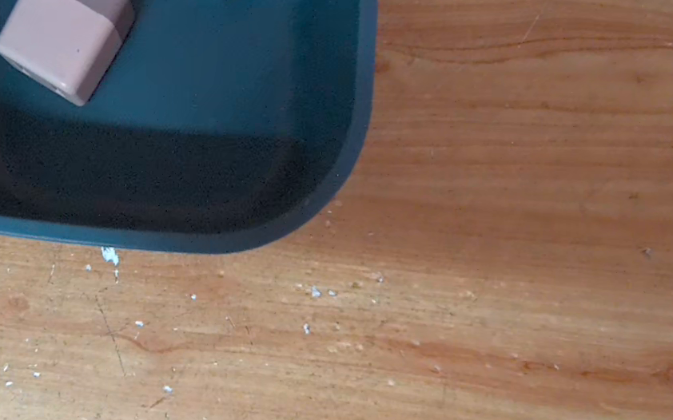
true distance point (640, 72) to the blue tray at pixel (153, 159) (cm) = 20.9
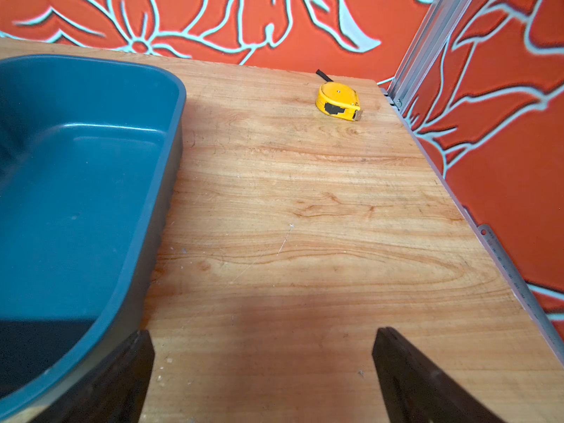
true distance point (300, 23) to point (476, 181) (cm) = 33.9
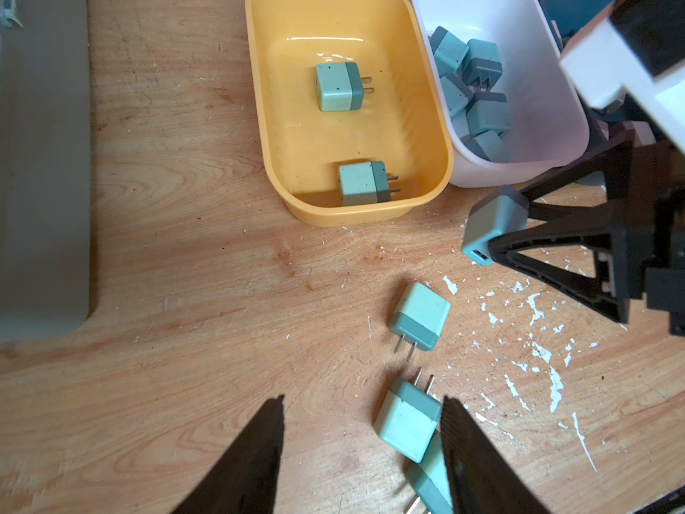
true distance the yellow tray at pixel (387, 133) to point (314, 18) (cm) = 14.5
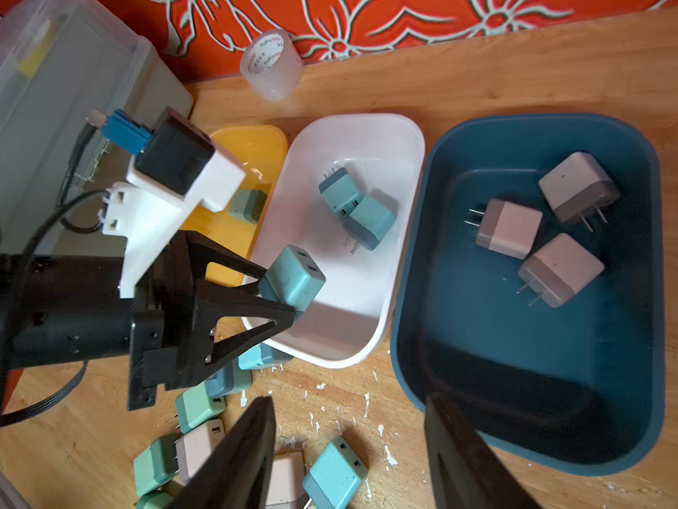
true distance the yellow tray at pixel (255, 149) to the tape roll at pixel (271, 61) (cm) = 17.8
